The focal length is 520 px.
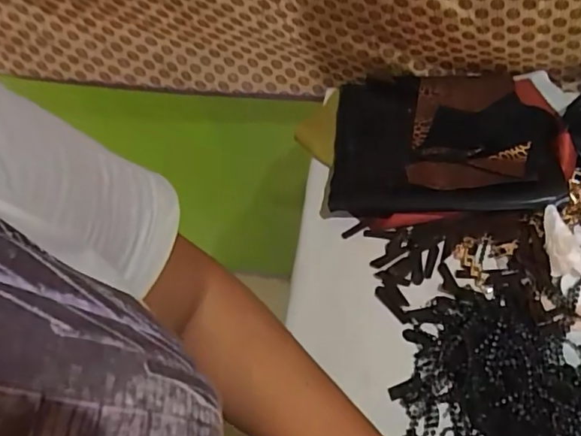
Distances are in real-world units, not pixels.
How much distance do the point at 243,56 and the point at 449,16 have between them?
12.51 inches

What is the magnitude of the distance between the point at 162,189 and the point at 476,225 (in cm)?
33.1

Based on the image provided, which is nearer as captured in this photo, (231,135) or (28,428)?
(28,428)

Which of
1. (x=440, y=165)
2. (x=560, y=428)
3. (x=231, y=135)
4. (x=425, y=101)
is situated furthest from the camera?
(x=231, y=135)

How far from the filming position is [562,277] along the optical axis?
1.560 ft

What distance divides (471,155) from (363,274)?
0.179 meters

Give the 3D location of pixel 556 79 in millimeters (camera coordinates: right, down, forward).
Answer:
(355, -185, 641)

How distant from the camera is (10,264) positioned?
0.187m

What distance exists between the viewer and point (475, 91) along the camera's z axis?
2.019 ft

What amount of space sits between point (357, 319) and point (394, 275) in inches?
2.22

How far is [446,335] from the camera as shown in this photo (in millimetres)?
469

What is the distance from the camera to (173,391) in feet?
0.699

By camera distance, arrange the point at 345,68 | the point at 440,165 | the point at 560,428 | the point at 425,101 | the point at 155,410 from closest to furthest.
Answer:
the point at 155,410 < the point at 560,428 < the point at 440,165 < the point at 425,101 < the point at 345,68

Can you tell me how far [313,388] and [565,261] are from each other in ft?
0.858

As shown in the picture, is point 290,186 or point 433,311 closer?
point 433,311

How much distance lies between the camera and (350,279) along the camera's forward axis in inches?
20.99

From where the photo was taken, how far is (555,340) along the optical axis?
45.5 cm

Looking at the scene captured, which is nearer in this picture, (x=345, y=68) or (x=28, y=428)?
(x=28, y=428)

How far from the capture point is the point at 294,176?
991 millimetres

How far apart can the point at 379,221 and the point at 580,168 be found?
0.733 ft

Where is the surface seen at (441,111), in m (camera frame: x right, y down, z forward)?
(0.183, -0.129, 0.605)

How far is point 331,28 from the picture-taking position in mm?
652

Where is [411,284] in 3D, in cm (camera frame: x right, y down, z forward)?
(12.1, 6.5, 51.3)
